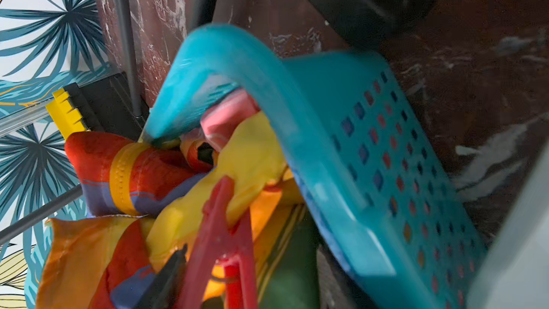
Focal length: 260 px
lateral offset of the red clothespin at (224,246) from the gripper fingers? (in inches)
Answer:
left 0.4in
